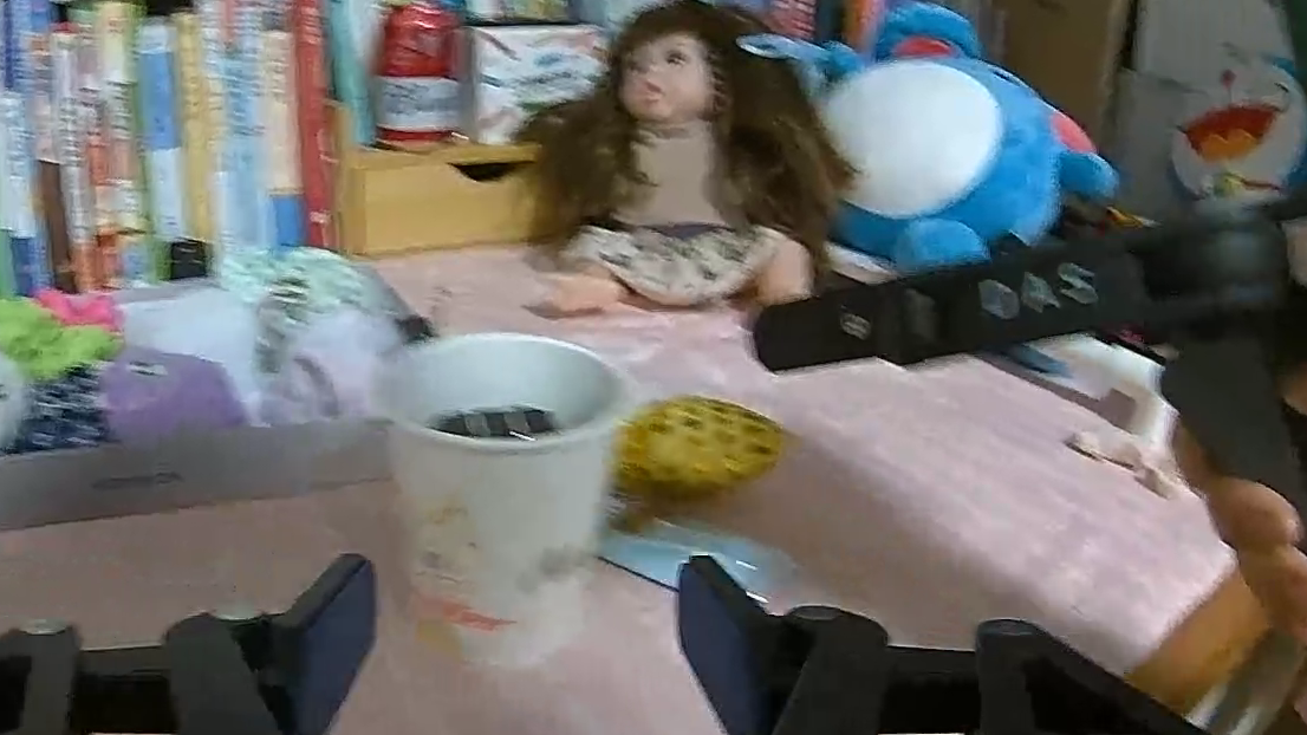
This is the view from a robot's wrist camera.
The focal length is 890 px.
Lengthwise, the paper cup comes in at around 10 centimetres.
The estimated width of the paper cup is 7 centimetres.
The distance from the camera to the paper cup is 24 centimetres.
